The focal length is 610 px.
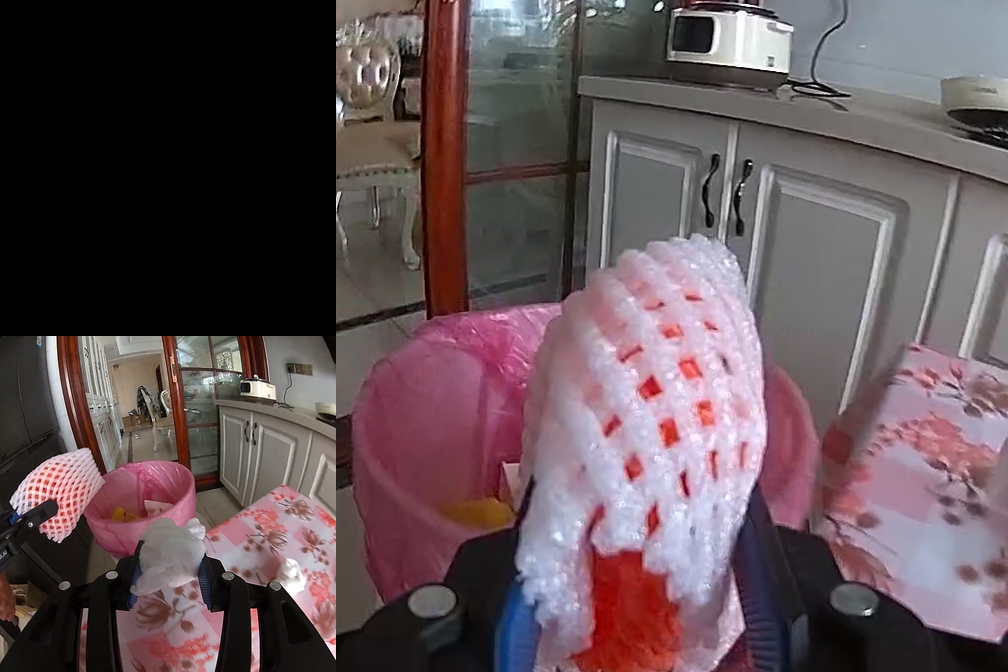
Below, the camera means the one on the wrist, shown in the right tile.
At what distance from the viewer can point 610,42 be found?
4.544 feet

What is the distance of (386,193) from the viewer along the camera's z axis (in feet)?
9.352

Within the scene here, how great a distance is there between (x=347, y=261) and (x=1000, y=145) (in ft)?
8.148

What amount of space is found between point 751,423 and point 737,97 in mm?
902

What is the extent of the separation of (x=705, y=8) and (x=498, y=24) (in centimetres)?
44.5

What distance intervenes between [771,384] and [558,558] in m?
0.263

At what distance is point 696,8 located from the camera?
116.8cm

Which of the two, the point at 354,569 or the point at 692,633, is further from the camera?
the point at 354,569

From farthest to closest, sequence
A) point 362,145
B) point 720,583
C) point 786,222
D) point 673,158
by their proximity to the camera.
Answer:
point 362,145 → point 673,158 → point 786,222 → point 720,583

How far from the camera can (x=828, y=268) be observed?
0.911 meters

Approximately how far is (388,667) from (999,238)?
31.84 inches

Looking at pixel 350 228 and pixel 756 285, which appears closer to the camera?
pixel 756 285

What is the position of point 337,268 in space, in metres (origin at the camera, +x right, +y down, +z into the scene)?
(-1.405, -0.289, 2.279)

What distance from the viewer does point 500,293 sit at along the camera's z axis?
1.437 meters

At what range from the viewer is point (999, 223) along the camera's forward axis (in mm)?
698

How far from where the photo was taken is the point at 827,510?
360 millimetres

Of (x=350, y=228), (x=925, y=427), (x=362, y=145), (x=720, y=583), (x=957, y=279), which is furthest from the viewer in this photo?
(x=350, y=228)

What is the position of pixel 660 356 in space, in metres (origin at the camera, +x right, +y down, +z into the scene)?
(-0.002, 0.003, 0.107)

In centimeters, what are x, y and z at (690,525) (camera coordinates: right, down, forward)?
(0.3, 3.2, 9.9)

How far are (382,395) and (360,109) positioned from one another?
3.329 metres

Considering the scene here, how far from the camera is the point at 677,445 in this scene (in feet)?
0.329

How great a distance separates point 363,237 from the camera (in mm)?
2660
